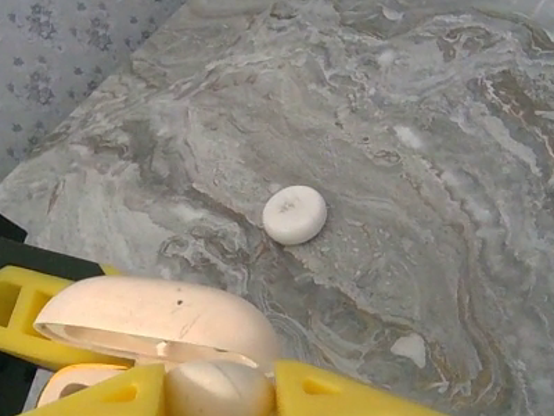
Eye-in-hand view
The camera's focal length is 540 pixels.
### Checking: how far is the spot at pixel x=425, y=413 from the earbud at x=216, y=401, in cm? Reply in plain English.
The estimated distance from the earbud at x=216, y=401 to the spot at pixel x=425, y=413 is 3.0 centimeters.

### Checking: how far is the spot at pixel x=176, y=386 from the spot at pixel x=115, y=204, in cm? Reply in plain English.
The estimated distance from the spot at pixel x=115, y=204 to the spot at pixel x=176, y=386 is 46.0 centimeters.

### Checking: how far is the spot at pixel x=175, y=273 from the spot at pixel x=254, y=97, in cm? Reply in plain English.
The estimated distance from the spot at pixel x=254, y=97 to the spot at pixel x=175, y=273 is 21.1 centimeters.

